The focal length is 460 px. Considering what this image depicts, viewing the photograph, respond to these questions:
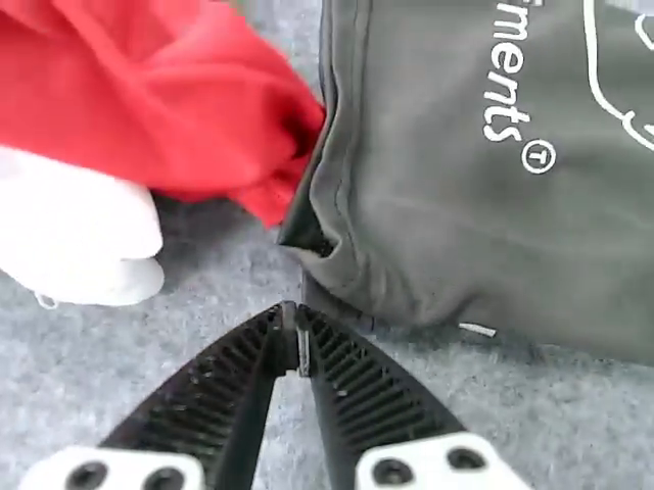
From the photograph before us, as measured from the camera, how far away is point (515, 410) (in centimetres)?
16.6

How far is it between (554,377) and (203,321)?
0.421 feet

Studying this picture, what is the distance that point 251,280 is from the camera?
0.17m

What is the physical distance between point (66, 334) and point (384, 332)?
4.35 inches

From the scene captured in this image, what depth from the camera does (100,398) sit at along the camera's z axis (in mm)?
158

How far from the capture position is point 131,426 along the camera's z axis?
0.08m

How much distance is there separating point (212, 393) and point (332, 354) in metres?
0.03

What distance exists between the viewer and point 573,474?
162mm

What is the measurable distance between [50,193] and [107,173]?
1.7 cm

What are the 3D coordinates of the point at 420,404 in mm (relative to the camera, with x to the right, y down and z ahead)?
(20, 32, 90)

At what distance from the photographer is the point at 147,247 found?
0.451 feet

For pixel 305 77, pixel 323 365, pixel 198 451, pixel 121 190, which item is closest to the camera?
pixel 198 451

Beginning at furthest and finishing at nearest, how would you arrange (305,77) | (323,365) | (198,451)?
(305,77) > (323,365) > (198,451)

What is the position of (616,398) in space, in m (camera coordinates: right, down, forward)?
(0.109, 0.058, 0.169)

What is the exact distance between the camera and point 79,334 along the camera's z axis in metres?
0.16

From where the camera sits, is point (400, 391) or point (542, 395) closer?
point (400, 391)

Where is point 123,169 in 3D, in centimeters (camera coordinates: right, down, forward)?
(-5.5, -2.0, 13.3)

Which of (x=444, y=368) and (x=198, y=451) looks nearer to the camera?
(x=198, y=451)

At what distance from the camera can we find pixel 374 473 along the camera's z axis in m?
0.07

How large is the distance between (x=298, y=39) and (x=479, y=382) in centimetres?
15.5

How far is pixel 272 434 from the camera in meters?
0.16

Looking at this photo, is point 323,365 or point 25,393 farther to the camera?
point 25,393

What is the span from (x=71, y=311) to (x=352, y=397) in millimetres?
117
